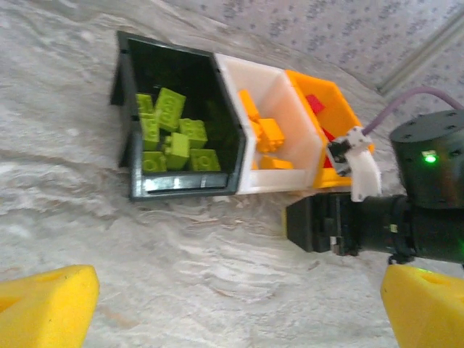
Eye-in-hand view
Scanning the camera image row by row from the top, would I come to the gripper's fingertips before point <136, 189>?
Nope
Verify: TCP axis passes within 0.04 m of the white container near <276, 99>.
Nope
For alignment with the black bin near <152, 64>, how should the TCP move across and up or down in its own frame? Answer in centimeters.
10.5 cm left; 4.4 cm up
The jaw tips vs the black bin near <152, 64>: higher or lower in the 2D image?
Lower
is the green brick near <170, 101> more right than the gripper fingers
Nope
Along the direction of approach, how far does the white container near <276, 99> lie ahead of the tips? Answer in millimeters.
372 mm
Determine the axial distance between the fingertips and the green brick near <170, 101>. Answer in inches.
12.3 in
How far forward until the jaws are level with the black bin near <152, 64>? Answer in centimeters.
29.5 cm
